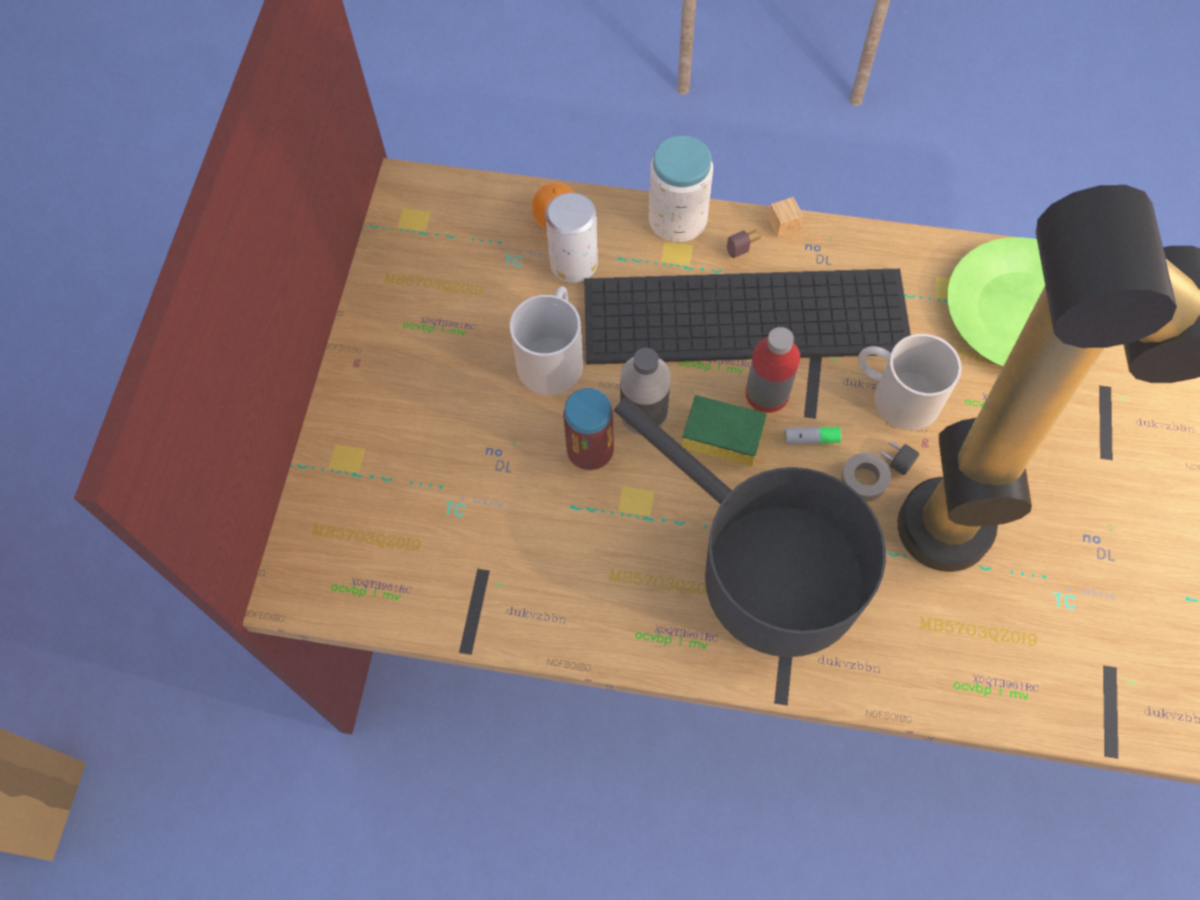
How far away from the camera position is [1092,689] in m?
1.35

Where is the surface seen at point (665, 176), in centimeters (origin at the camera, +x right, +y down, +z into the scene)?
(8.5, -35.6, 150.1)

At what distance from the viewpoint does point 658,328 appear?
1.54m

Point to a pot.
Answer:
[782,551]

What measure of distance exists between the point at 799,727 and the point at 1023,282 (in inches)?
33.11

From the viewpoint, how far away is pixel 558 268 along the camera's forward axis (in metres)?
1.57

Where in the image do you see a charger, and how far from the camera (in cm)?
(902, 458), 145.0 cm

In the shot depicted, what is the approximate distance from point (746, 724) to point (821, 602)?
0.65 metres

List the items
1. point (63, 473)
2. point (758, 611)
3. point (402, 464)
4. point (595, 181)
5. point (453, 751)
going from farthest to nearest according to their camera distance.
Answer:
point (595, 181)
point (63, 473)
point (453, 751)
point (402, 464)
point (758, 611)

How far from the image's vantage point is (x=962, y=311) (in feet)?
5.08

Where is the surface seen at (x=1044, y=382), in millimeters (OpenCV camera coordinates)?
(392, -60, 1018)

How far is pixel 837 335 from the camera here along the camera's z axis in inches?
60.41

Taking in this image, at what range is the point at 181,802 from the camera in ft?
6.36

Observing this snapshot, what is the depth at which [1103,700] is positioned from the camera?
4.412ft

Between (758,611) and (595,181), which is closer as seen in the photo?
(758,611)

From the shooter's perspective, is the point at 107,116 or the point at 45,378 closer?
the point at 45,378

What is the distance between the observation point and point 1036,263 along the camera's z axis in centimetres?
158.5

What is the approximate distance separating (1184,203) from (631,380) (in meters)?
1.62

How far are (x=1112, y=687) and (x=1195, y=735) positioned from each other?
0.10m
